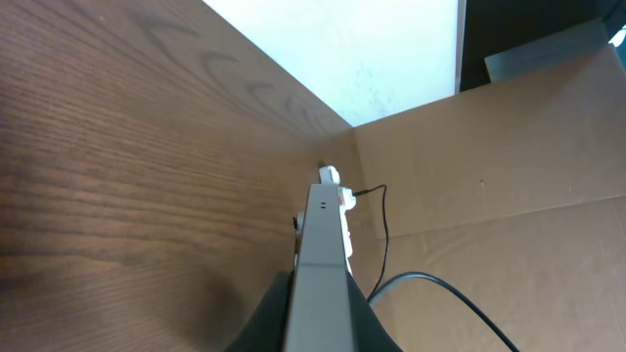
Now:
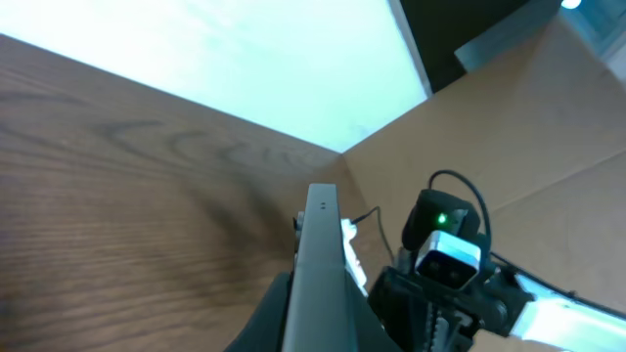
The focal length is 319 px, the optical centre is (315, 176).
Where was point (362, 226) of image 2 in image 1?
[360, 201]
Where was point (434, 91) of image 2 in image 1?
[461, 90]
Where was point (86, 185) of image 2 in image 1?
[116, 70]
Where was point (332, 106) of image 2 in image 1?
[363, 74]
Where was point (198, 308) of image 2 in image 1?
[200, 230]
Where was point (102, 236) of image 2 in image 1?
[123, 128]
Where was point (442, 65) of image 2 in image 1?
[479, 65]
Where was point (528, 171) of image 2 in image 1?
[530, 191]
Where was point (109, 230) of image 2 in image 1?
[130, 124]
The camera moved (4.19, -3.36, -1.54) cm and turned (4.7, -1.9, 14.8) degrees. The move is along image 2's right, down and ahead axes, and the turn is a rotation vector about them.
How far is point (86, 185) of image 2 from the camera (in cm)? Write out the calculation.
Same point in image 1: (116, 70)
Lens distortion: small
Without the rotation = (116, 70) rotated by (-4.7, 1.9, -14.8) degrees = (117, 150)
Parallax in y = 150 - 185 = -35 px
Pixels from centre = 150 - 176 = -26 px
Depth = (focal length × move down - pixels from centre × move ahead) / parallax = (319 × (-3.36) - (-26) × (-1.54)) / (-35) = (-1071.84 - 40.04) / (-35) = -1111.88 / (-35) = 31.8 cm
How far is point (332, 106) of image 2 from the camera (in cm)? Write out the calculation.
Same point in image 1: (363, 74)
Lens distortion: small
Without the rotation = (363, 74) rotated by (-4.7, 1.9, -14.8) degrees = (349, 92)
Parallax in x = 349 - 332 = 17 px
Pixels from centre = 349 - 315 = 34 px
Depth = (focal length × move right - pixels from centre × move ahead) / parallax = (319 × 4.19 - 34 × (-1.54)) / 17 = (1336.61 - (-52.36)) / 17 = 1388.97 / 17 = 81.7 cm
